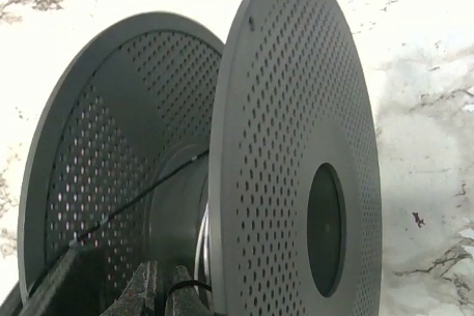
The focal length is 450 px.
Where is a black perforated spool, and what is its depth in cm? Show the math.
Location: (128, 109)
Endpoints: (56, 87), (140, 190)
Apparent size = √((140 - 56)² + (190 - 87)²) = 133 px
Actual size ≈ 4.8 cm
Depth = focal length × actual size / apparent size = 450 × 4.8 / 133 = 16.2 cm
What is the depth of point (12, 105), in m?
0.435
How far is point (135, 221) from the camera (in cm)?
16.7
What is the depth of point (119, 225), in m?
0.163
